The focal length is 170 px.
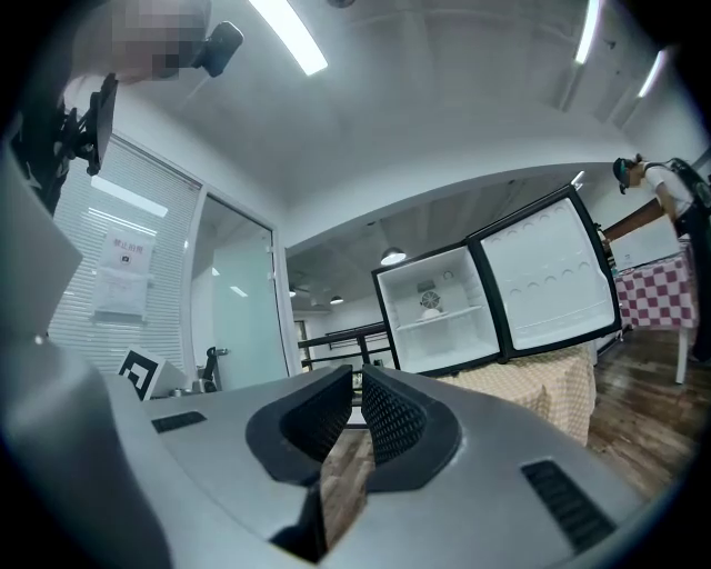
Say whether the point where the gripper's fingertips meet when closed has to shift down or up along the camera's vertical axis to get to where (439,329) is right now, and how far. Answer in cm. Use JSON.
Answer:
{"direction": "down", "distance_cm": 16.2}

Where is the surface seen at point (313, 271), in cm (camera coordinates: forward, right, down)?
(426.5, -107.2, -34.0)

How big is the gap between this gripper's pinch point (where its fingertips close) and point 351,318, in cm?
403.8

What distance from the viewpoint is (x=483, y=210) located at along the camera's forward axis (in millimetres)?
3154

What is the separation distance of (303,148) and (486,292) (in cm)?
280.3

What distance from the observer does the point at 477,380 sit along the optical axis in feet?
1.41

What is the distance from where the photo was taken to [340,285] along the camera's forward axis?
4367 millimetres

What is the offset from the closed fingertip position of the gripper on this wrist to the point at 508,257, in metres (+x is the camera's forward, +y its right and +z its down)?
(0.322, 0.500, -0.142)

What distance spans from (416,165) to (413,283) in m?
1.67

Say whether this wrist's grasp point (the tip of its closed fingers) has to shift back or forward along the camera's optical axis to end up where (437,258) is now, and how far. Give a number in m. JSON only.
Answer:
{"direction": "forward", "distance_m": 0.516}

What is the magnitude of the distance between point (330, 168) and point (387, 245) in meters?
2.36

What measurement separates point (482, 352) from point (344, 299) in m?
3.80

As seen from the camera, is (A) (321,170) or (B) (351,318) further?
(B) (351,318)

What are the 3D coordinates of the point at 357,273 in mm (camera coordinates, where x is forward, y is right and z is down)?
(4290, 47, -280)

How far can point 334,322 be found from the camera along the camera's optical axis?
4.20 m

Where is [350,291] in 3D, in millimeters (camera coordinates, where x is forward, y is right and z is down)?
(4240, -122, 174)

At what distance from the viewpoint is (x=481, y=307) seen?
1.804 feet

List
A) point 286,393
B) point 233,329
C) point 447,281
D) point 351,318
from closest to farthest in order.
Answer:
point 286,393, point 447,281, point 233,329, point 351,318

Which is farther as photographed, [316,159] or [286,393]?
[316,159]

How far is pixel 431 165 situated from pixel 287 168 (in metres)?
2.09

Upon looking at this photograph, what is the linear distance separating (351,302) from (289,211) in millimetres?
2604

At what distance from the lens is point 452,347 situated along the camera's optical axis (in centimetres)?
70.4

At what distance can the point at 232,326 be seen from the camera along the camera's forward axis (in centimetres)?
128.9

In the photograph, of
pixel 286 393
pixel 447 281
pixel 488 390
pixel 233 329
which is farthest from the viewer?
pixel 233 329

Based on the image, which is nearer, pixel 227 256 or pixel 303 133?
pixel 227 256

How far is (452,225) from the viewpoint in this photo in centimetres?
366.4

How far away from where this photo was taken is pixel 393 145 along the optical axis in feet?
5.88
